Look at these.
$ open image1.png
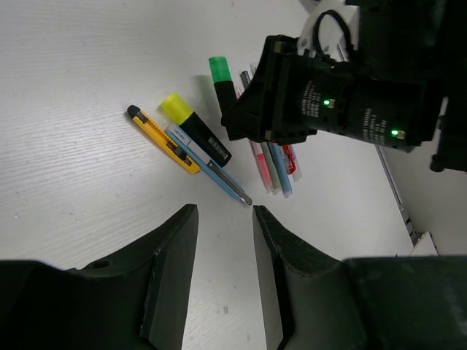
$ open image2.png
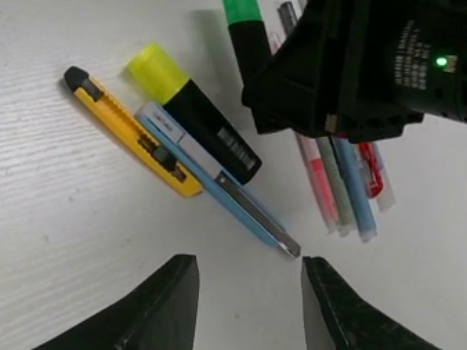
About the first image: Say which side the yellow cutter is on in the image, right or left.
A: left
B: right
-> A
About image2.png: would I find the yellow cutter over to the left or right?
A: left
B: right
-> A
